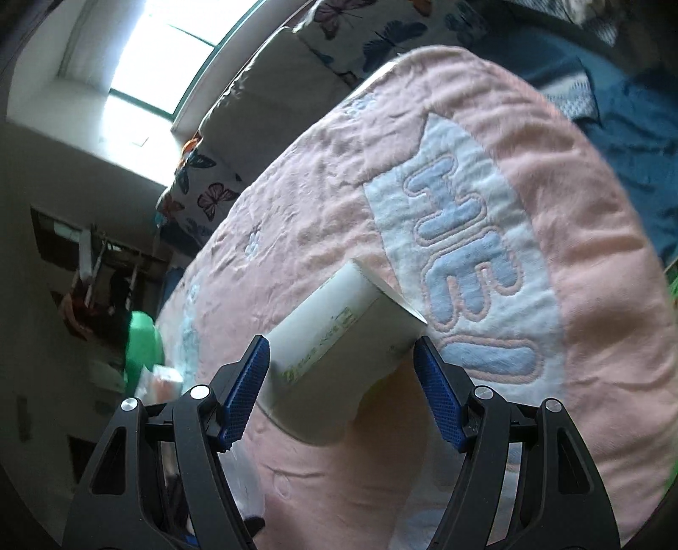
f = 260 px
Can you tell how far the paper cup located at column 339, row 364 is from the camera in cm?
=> 11.6 cm.
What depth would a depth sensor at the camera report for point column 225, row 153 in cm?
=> 94.1 cm.
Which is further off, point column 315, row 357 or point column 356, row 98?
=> Point column 356, row 98.
